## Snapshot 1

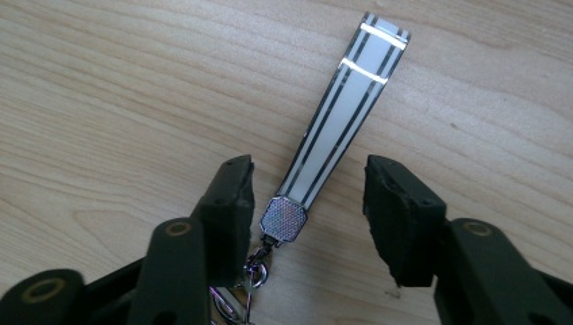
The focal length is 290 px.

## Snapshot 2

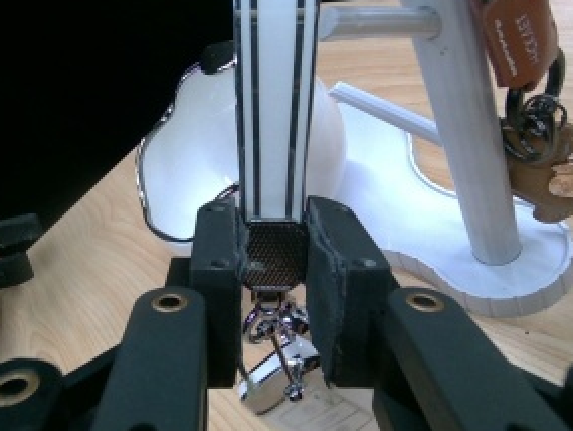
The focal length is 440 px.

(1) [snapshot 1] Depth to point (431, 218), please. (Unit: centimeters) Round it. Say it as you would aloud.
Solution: Seven centimetres
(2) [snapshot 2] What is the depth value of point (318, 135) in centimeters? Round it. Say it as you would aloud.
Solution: Twenty-two centimetres
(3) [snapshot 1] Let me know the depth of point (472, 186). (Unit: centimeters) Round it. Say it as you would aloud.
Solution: Twelve centimetres
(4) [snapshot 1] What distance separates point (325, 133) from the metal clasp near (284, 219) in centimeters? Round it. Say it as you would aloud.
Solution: Four centimetres
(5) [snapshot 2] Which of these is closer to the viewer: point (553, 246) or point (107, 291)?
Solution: Point (553, 246)
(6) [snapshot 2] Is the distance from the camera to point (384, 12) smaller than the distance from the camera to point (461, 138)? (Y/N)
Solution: Y
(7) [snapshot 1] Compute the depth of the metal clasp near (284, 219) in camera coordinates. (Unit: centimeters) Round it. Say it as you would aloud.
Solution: Eleven centimetres
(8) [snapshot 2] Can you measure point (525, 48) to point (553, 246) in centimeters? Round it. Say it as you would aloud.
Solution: Ten centimetres
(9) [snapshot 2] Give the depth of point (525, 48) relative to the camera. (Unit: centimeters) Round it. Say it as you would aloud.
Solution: Thirteen centimetres
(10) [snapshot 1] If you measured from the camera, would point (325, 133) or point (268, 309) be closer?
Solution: Point (325, 133)
